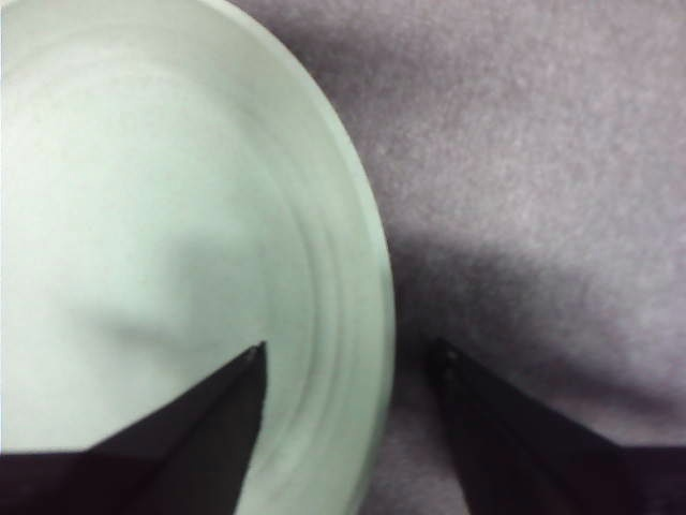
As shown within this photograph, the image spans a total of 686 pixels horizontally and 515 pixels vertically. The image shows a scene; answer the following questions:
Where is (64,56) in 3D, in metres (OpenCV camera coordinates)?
(-0.092, -0.065, 0.158)

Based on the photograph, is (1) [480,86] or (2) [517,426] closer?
(2) [517,426]

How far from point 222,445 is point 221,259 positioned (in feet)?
0.207

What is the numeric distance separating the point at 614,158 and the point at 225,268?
11.1 centimetres

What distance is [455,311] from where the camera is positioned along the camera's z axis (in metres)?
0.137

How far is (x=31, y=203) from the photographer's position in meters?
0.170

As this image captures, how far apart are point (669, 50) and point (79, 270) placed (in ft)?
0.598

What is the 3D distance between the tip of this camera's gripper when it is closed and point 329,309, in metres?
0.014

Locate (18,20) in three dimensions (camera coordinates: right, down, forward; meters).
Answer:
(-0.107, -0.076, 0.156)

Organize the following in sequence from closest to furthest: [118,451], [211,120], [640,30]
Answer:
[118,451]
[640,30]
[211,120]

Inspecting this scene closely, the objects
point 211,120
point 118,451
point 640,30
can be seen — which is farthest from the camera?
point 211,120

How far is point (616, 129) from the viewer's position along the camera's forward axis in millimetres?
123

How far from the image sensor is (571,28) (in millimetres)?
126

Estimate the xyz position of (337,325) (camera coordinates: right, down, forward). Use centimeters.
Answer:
(-0.4, 1.8, 13.2)

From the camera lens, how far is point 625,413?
0.124m

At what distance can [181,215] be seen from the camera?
0.151 meters

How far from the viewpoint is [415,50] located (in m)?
0.140

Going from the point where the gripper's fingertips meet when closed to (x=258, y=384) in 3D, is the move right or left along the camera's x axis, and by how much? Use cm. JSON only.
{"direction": "left", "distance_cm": 2.3}

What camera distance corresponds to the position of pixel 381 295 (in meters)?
0.124

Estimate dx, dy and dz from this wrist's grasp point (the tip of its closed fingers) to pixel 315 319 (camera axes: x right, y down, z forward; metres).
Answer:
(-0.010, -0.010, 0.005)

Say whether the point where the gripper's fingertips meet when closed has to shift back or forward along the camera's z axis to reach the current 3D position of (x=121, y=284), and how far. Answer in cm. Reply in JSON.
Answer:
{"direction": "forward", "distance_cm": 2.5}

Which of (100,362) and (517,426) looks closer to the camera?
(517,426)

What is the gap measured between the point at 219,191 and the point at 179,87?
3.5cm

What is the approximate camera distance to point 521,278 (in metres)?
0.131

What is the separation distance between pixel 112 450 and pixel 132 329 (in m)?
0.086

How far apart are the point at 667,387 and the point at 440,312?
0.058m
